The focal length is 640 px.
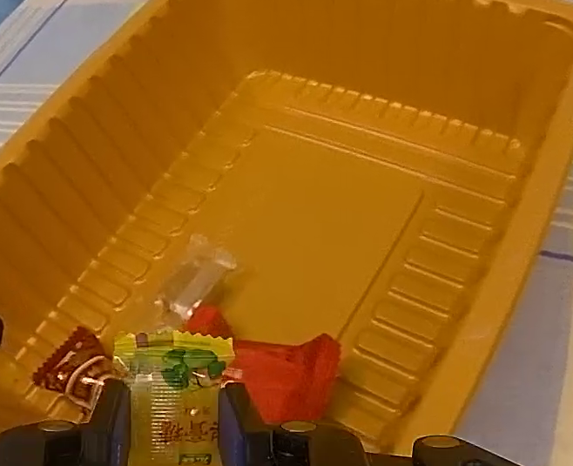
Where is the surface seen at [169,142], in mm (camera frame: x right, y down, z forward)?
(-58, -45, 318)

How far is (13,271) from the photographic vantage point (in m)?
0.26

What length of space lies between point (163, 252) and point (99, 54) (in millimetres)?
97

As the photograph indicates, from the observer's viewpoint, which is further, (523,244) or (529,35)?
(529,35)

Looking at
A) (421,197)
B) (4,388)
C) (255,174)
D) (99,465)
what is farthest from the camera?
(255,174)

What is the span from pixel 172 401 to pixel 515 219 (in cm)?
11.5

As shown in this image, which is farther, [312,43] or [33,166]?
[312,43]

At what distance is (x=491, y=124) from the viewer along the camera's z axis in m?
0.29

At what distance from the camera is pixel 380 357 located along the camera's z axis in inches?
9.37

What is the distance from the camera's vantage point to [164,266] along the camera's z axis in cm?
28.5

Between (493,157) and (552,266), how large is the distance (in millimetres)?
61

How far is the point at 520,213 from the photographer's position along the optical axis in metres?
0.19

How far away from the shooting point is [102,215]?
0.967 feet

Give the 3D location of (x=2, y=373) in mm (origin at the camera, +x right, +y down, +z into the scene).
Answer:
(-122, 61, 259)

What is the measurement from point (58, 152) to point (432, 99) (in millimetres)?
175

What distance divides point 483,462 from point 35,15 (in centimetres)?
49.1

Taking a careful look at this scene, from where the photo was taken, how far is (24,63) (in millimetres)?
422

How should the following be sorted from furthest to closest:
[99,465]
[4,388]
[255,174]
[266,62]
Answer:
[266,62], [255,174], [4,388], [99,465]

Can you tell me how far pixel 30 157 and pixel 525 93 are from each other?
0.22 metres

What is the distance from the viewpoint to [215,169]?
1.034 feet

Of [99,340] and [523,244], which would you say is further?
[99,340]

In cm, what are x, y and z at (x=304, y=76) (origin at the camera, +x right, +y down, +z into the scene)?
(1.1, -8.3, 33.9)

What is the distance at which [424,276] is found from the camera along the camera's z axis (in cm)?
25.8
